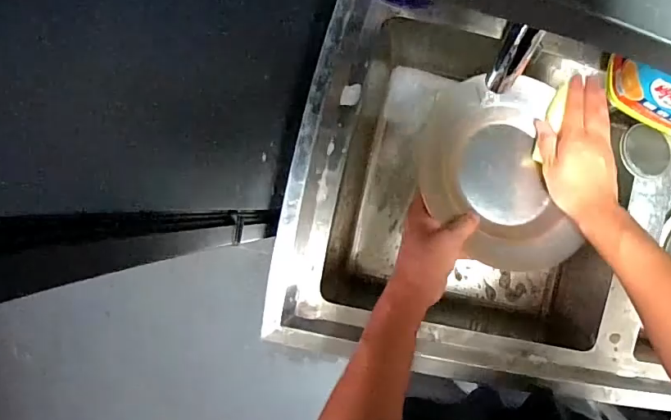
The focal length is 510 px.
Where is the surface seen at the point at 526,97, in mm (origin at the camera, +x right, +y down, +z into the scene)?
(221, -140, 565)

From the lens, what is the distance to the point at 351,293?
91.7 centimetres

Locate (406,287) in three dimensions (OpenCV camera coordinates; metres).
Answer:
(0.068, 0.074, 0.479)

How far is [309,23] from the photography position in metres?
0.655

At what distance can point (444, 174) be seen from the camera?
53.5 centimetres

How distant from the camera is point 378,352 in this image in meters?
0.450

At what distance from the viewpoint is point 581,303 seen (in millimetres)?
794

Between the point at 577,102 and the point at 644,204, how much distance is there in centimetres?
22.2

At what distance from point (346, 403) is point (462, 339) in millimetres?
284

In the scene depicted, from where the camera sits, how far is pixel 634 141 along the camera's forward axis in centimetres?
61.0

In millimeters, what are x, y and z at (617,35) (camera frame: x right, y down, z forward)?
(85, -59, 137)

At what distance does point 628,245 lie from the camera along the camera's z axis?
429mm

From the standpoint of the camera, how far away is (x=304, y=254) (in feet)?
2.270

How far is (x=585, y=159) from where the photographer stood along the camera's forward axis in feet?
1.611
